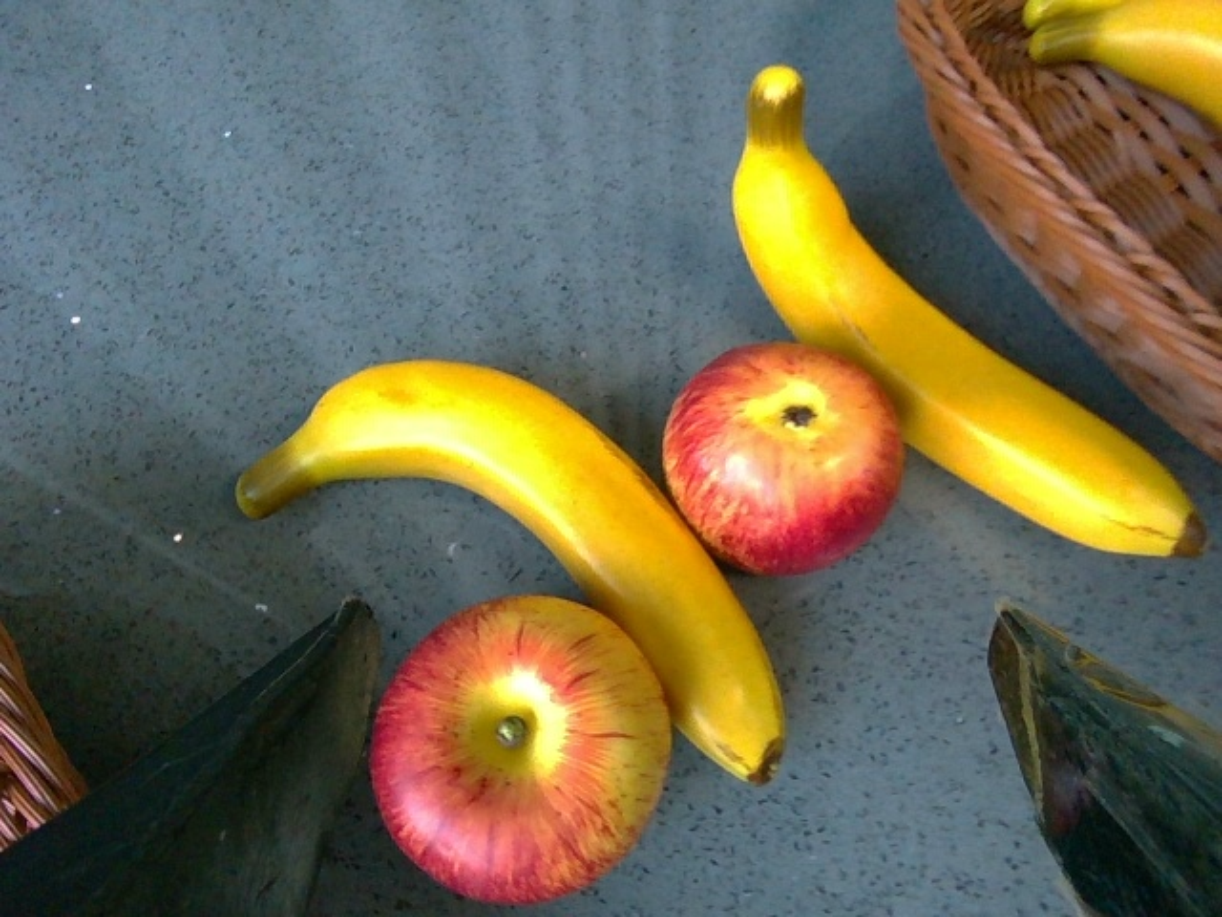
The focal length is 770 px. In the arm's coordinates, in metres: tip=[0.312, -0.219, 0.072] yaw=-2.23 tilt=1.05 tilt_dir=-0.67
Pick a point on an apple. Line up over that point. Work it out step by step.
Apple: at (520, 746)
Where the gripper would land: (632, 744)
Error right in the image: about -0.026 m
Error up in the image: about -0.001 m
Image right, in the arm's axes = (cos(yaw), sin(yaw)) = (cos(-2.23), sin(-2.23)) = (-0.612, -0.790)
Image up, in the arm's axes = (-sin(yaw), cos(yaw)) = (0.790, -0.612)
Move = error right * image right + error up * image up = -0.026 * (-0.612, -0.790) + (-0.001) * (0.790, -0.612) = (0.015, 0.021) m
Goal = tip + move = (0.312, -0.219) + (0.015, 0.021) = (0.327, -0.198) m
Distance to move = sqrt(0.015^2 + 0.021^2) = 0.026 m
Already lined up (within 0.02 m)? 0.026 >= 0.02, so no
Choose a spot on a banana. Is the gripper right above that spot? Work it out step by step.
Banana: at (999, 428)
Where the gripper would land: (632, 744)
Error right in the image: about 0.116 m
Error up in the image: about 0.099 m
Image right, in the arm's axes = (cos(yaw), sin(yaw)) = (cos(-2.23), sin(-2.23)) = (-0.612, -0.790)
Image up, in the arm's axes = (-sin(yaw), cos(yaw)) = (0.790, -0.612)
Move = error right * image right + error up * image up = 0.116 * (-0.612, -0.790) + 0.099 * (0.790, -0.612) = (0.007, -0.152) m
Goal = tip + move = (0.312, -0.219) + (0.007, -0.152) = (0.319, -0.371) m
Distance to move = sqrt(0.007^2 + (-0.152)^2) = 0.152 m
Lined up (within 0.02 m)? 0.152 >= 0.02, so no
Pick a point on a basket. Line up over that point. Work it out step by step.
Basket: at (41, 782)
Where the gripper would land: (632, 744)
Error right in the image: about -0.125 m
Error up in the image: about -0.012 m
Image right, in the arm's axes = (cos(yaw), sin(yaw)) = (cos(-2.23), sin(-2.23)) = (-0.612, -0.790)
Image up, in the arm's axes = (-sin(yaw), cos(yaw)) = (0.790, -0.612)
Move = error right * image right + error up * image up = -0.125 * (-0.612, -0.790) + (-0.012) * (0.790, -0.612) = (0.067, 0.106) m
Goal = tip + move = (0.312, -0.219) + (0.067, 0.106) = (0.379, -0.113) m
Distance to move = sqrt(0.067^2 + 0.106^2) = 0.125 m
Already lined up (within 0.02 m)? 0.125 >= 0.02, so no
